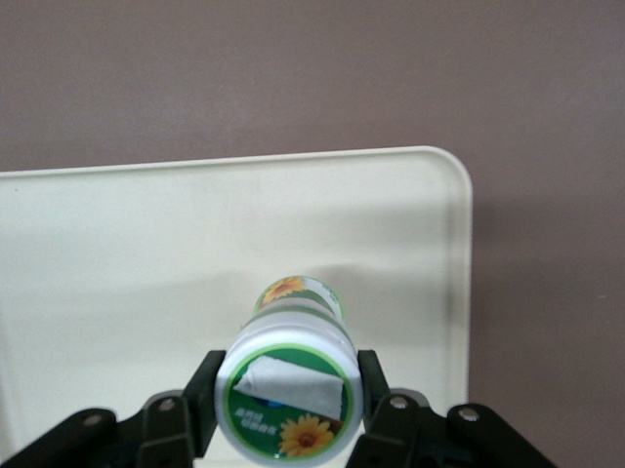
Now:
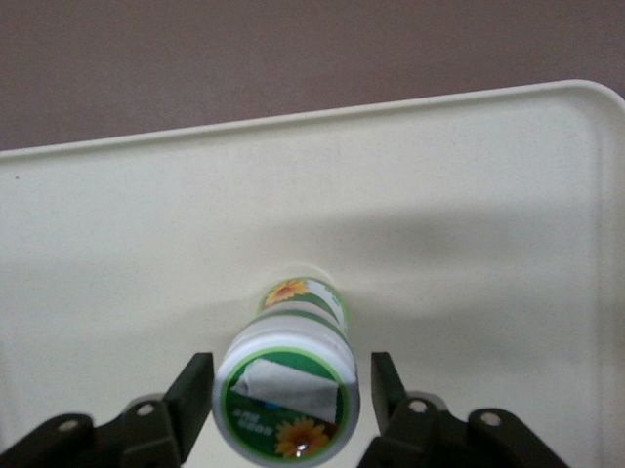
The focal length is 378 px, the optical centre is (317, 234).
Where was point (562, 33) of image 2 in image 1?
[423, 109]
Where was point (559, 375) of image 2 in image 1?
[416, 356]
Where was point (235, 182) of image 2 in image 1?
[182, 203]
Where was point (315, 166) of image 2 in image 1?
[241, 194]
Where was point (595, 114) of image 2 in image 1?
[444, 170]
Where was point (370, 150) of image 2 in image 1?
[282, 185]
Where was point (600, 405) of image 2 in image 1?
[445, 378]
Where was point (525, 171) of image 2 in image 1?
[395, 207]
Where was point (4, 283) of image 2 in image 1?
[4, 268]
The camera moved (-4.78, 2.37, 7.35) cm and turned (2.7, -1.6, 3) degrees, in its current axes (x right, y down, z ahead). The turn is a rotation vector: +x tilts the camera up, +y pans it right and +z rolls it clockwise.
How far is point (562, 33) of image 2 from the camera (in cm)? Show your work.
Same point in image 1: (423, 109)
Lens distortion: small
Without the rotation = (423, 109) rotated by (-2.7, 1.6, -3) degrees = (427, 122)
Shift in x = 427 − 562 = -135 px
Pixels from centre = 427 − 317 = 110 px
Depth = (focal length × move right − pixels from centre × move ahead) ÷ shift = (378 × (-4.78) − 110 × 7.35) ÷ (-135) = (-1806.84 − 808.5) ÷ (-135) = -2615.34 ÷ (-135) = 19.4 cm
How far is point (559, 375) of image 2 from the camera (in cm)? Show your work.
Same point in image 1: (416, 356)
Lens distortion: small
Without the rotation = (416, 356) rotated by (-2.7, 1.6, -3) degrees = (436, 371)
Shift in x = 436 − 559 = -123 px
Pixels from centre = 436 − 317 = 119 px
Depth = (focal length × move right − pixels from centre × move ahead) ÷ shift = (378 × (-4.78) − 119 × 7.35) ÷ (-123) = (-1806.84 − 874.65) ÷ (-123) = -2681.49 ÷ (-123) = 21.8 cm
